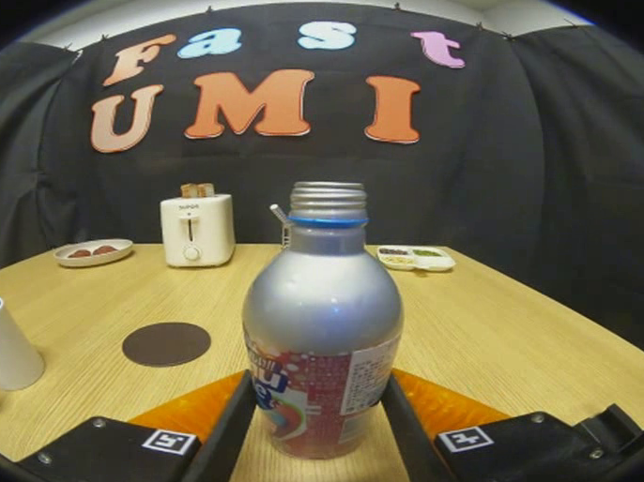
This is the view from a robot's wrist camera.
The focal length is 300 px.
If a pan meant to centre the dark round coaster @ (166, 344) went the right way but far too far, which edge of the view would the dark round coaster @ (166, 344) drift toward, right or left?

right

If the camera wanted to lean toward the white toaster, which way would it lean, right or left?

left

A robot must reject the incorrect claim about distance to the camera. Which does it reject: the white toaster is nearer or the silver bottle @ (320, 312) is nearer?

the white toaster is nearer

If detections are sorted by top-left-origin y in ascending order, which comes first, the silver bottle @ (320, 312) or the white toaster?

the white toaster

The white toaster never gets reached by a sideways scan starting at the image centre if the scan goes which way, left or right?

right

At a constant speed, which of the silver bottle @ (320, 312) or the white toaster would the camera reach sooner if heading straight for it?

the silver bottle

